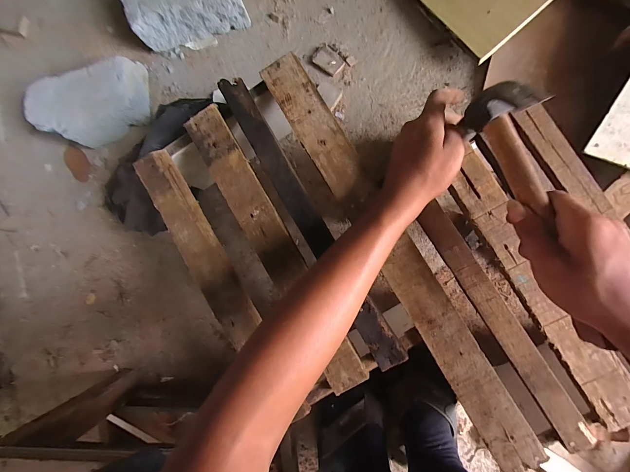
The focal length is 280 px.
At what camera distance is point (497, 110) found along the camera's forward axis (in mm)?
246

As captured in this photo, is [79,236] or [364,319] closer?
[364,319]

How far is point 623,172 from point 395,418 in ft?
1.645

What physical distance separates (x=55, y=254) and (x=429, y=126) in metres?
0.726

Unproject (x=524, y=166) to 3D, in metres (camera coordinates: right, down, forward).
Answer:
(0.191, -0.064, 0.252)

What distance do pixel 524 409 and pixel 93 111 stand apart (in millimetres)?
847

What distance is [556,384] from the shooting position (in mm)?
306

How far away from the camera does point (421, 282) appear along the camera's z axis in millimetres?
323

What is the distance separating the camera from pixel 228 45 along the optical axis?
543 mm

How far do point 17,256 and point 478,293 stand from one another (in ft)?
2.806

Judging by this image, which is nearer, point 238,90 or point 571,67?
point 238,90

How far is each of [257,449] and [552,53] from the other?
665mm

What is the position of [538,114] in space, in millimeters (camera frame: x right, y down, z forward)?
(254, -138, 315)

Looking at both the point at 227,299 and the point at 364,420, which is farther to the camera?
the point at 364,420

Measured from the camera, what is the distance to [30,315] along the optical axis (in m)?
0.610

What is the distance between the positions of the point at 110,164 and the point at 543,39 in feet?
2.711

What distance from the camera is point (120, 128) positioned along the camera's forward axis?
55.0 centimetres

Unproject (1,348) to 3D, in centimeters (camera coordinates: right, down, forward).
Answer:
(-70.2, 25.1, 62.1)

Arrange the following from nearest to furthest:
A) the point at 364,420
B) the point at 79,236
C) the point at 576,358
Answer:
the point at 576,358
the point at 364,420
the point at 79,236

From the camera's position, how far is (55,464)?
1.124 ft

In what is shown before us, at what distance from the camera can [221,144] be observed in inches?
13.84

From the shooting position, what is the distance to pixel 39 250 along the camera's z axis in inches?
22.64

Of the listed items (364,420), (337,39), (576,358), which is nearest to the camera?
(576,358)
